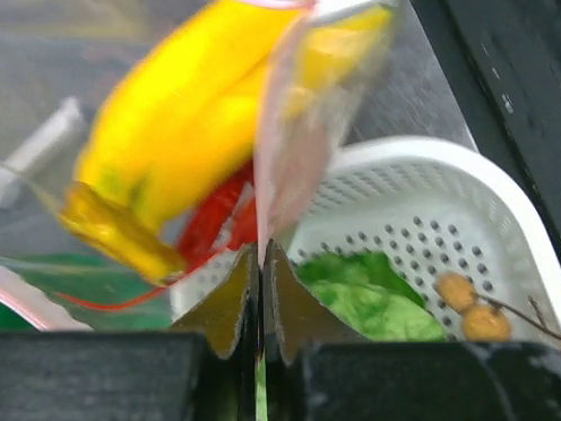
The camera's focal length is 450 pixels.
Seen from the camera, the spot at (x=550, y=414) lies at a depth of 0.032 m.
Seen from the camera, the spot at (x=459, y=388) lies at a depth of 0.033 m.
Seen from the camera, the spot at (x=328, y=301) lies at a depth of 0.261 m.
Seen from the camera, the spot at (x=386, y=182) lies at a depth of 0.292 m.
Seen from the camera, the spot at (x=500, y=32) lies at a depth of 0.301 m.
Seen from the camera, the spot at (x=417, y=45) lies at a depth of 0.330 m.
